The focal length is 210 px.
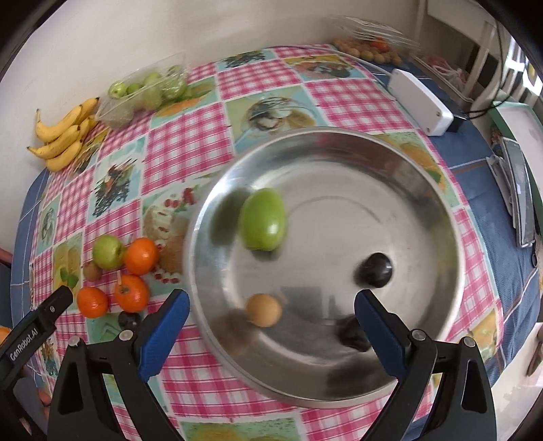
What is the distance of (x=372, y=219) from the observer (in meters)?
0.175

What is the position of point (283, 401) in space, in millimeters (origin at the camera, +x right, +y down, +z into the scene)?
(9, 114, 107)

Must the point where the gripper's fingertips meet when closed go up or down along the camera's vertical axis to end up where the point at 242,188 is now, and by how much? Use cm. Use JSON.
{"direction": "up", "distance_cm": 7.6}

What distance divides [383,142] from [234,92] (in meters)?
0.224

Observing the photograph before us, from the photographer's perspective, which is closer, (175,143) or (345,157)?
(345,157)

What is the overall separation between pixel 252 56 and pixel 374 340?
0.468 meters

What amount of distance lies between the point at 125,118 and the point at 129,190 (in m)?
0.165

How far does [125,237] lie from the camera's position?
0.656 feet

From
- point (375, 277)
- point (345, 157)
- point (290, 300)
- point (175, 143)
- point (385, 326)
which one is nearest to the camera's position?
point (385, 326)

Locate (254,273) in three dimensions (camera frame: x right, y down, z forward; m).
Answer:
(-0.013, 0.034, 0.171)

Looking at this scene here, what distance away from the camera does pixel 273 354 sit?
143mm

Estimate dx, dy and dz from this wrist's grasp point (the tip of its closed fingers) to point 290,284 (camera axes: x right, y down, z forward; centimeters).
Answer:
(1.5, 0.5, 3.7)

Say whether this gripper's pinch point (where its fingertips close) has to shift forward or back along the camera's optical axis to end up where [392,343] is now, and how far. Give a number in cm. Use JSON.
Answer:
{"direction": "back", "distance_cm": 6.5}

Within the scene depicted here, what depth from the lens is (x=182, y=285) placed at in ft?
0.575

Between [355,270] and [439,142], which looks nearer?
[355,270]

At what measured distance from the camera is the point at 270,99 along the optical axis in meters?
0.243

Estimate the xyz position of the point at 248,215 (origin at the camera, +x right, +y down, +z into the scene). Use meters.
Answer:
(-0.016, -0.013, 0.155)

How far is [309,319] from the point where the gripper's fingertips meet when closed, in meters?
0.051

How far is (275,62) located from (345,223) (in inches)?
13.05

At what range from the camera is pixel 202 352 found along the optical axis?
153 millimetres

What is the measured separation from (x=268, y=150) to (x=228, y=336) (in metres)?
0.159

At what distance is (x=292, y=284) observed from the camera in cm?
16.6

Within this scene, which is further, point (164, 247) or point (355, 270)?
point (164, 247)

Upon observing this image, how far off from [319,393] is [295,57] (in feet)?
1.589

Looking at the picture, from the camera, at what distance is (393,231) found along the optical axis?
0.552 feet

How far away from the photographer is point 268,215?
0.506 feet

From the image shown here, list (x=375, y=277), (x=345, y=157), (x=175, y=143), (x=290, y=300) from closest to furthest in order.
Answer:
(x=375, y=277)
(x=290, y=300)
(x=345, y=157)
(x=175, y=143)
